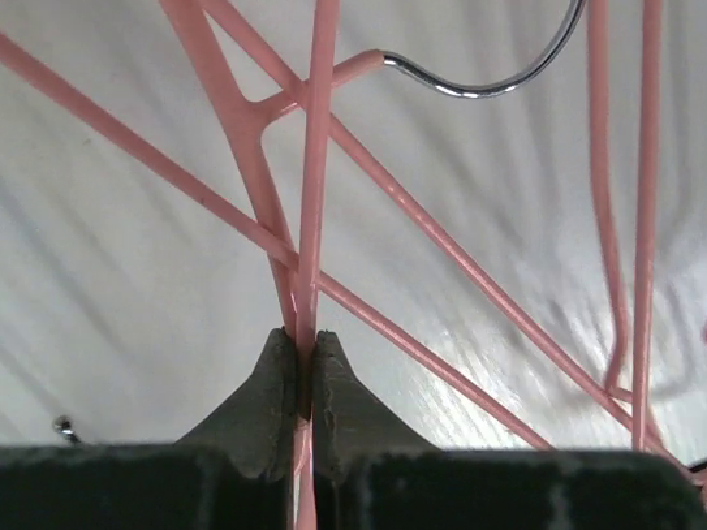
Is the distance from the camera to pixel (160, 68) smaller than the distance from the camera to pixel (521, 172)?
yep
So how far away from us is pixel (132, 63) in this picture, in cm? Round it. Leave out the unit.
16
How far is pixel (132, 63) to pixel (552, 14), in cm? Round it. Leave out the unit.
12
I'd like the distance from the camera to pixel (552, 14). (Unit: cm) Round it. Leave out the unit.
17
